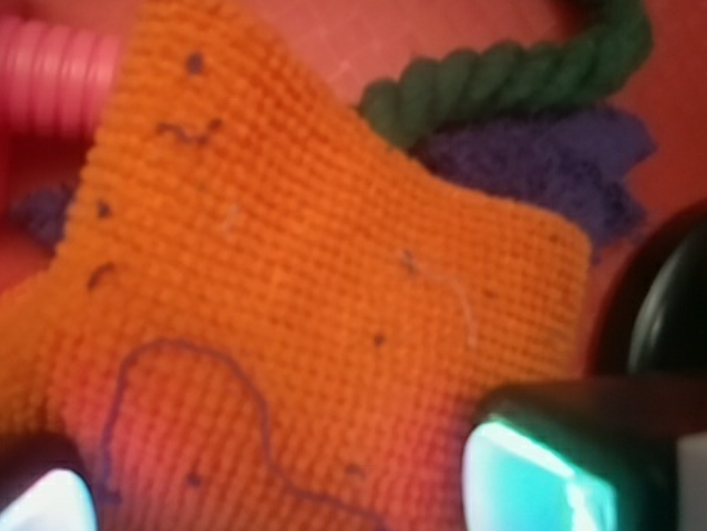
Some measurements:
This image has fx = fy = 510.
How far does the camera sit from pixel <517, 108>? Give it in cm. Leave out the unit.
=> 9.0
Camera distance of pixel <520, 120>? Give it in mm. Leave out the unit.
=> 91
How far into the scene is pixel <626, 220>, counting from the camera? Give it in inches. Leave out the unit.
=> 4.0
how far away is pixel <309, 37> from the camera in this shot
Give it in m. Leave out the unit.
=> 0.098
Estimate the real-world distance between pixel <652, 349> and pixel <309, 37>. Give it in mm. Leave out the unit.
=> 91
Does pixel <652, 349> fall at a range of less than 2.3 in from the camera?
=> no
